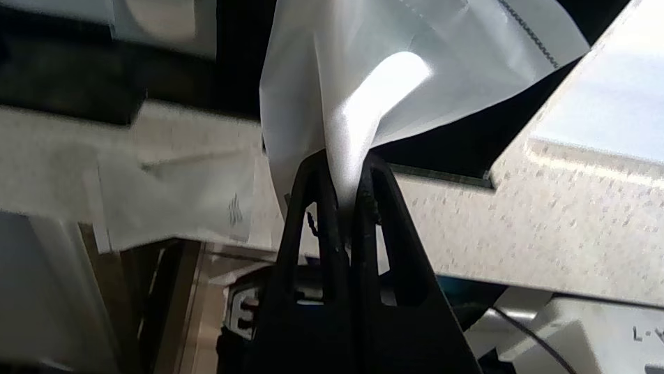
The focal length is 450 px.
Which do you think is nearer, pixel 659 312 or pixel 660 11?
pixel 660 11

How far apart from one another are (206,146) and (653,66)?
1.127 ft

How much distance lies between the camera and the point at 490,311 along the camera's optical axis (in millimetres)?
439

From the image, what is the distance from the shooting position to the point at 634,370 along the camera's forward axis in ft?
1.412

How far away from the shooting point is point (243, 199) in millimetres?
263

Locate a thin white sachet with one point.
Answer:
(401, 63)

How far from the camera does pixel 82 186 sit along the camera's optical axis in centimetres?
25.0

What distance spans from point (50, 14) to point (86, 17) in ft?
0.045

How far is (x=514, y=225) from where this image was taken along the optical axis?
0.961ft

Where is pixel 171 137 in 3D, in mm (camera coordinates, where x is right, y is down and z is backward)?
(-81, -25, -223)

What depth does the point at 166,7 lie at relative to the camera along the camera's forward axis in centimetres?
16.9

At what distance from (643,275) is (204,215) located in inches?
12.73

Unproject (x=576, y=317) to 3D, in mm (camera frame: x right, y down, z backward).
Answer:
(235, 126, -450)

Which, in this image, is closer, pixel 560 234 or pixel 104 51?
pixel 104 51

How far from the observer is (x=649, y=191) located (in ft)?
0.893

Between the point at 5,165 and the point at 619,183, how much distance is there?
34.2cm

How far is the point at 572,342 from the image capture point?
450 mm

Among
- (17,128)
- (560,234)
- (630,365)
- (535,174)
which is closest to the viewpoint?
(17,128)
